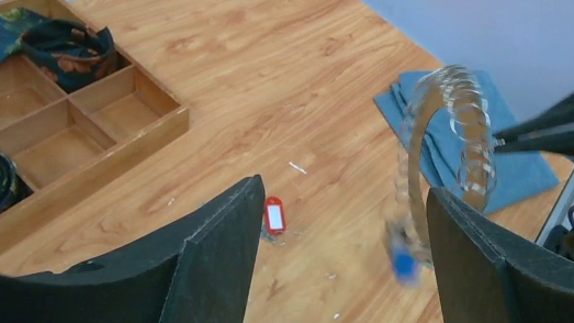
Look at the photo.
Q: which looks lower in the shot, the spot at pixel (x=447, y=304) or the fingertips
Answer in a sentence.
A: In the shot, the spot at pixel (x=447, y=304) appears lower than the fingertips.
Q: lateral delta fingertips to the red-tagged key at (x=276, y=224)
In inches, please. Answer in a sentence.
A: The TCP must translate sideways to align with the red-tagged key at (x=276, y=224), by 3.2 in left.
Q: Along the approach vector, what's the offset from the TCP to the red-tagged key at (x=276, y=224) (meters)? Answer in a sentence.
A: The forward distance from the fingertips along the gripper's pointing direction to the red-tagged key at (x=276, y=224) is 0.155 m.
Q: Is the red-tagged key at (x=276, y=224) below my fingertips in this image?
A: Yes.
